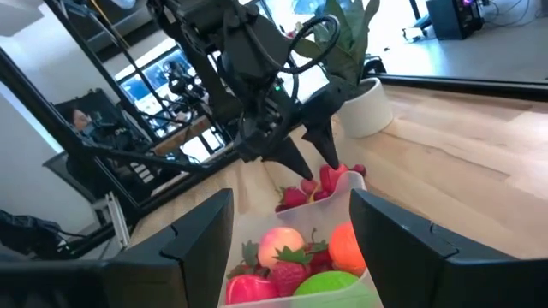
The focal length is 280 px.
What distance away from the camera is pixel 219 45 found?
323 millimetres

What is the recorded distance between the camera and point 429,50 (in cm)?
326.8

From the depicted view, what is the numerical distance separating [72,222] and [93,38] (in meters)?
2.280

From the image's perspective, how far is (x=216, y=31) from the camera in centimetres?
33.5

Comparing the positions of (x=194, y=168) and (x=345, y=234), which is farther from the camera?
(x=194, y=168)

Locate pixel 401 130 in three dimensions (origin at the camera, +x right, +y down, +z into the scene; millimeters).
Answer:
(216, -38, 465)

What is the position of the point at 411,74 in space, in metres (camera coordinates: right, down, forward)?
(0.300, -0.169, 0.596)

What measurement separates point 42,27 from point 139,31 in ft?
3.624

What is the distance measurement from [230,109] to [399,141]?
41.1cm

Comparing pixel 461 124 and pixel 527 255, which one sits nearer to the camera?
pixel 527 255

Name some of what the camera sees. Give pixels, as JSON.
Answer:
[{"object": "clear tupperware tub", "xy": [355, 185]}]

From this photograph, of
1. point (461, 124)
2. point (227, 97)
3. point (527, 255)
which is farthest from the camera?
point (227, 97)

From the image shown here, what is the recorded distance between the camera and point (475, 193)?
286mm

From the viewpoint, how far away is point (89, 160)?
2.282 feet

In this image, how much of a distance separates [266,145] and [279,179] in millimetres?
206

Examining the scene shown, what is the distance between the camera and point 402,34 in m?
3.703

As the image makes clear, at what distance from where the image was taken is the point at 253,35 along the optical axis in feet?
0.907

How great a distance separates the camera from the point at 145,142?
199.6 cm
